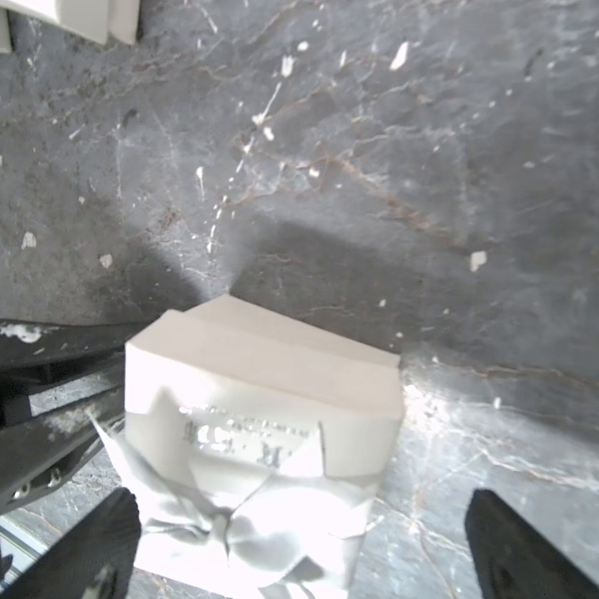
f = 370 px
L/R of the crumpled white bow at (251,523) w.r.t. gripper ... left
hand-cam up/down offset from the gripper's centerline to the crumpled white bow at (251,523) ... down: 1 centimetre
